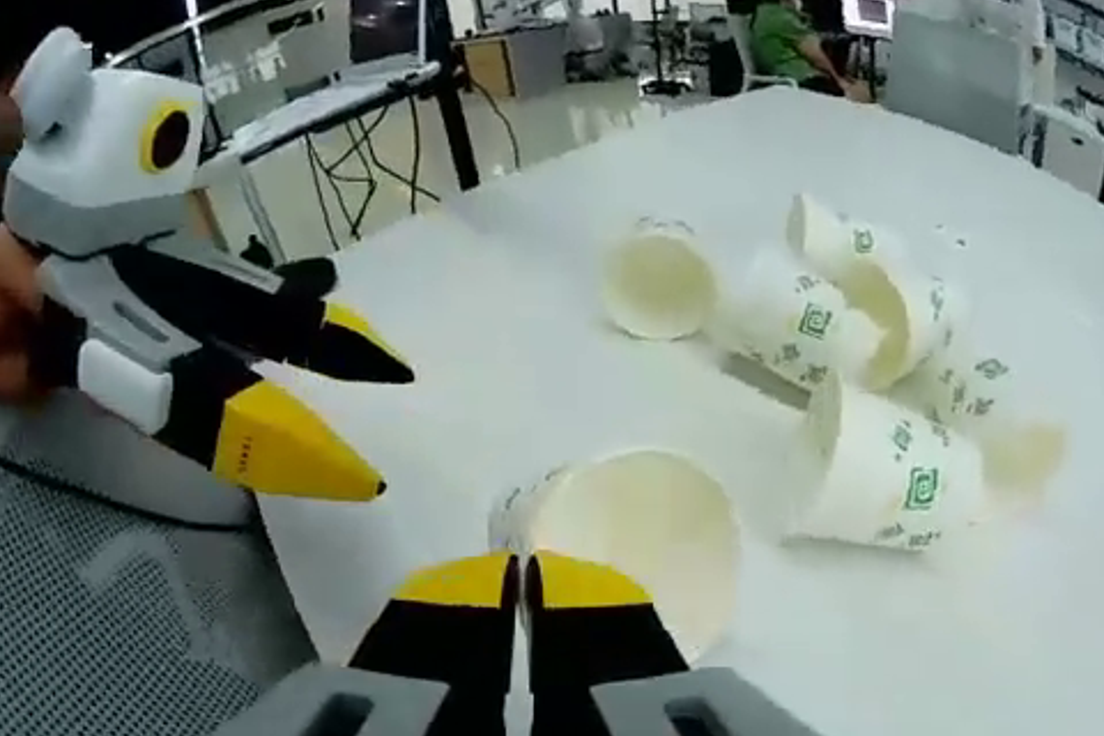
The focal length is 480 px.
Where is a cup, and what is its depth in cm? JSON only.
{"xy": [661, 290], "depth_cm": 29.7}
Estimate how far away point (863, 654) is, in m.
0.123
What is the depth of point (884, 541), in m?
0.140
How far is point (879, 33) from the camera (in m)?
1.685
